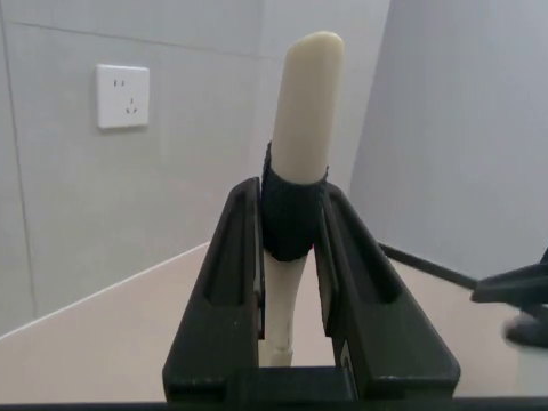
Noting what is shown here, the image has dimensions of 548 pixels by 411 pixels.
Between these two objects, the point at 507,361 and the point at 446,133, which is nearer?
the point at 507,361

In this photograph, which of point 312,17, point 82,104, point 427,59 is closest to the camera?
point 82,104

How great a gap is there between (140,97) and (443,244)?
3.336ft

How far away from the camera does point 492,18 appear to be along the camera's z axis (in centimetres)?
100.6

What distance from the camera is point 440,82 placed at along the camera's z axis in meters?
1.11

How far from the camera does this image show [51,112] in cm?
42.8

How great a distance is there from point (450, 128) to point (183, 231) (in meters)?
0.86

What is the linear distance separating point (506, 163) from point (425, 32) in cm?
44.4

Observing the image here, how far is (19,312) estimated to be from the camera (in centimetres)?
46.9

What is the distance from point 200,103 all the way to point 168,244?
10.39 inches

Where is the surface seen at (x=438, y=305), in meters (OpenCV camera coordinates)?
(0.314, 0.192, 0.719)

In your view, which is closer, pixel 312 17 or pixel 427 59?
pixel 312 17

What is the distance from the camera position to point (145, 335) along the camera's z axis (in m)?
0.50

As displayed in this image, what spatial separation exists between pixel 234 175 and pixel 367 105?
64.1 centimetres

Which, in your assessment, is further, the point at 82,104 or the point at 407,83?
the point at 407,83

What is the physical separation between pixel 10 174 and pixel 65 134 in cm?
7.8

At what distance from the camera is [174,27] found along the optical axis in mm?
538

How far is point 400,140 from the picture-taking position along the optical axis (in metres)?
1.21

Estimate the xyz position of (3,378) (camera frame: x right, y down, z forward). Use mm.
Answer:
(-305, 195, 398)

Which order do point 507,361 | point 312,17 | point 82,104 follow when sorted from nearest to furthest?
point 82,104, point 507,361, point 312,17

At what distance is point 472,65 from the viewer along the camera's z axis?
106.0cm

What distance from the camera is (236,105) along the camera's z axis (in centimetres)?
72.7

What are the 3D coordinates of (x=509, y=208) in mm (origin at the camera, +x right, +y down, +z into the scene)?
(677, 9, 1092)
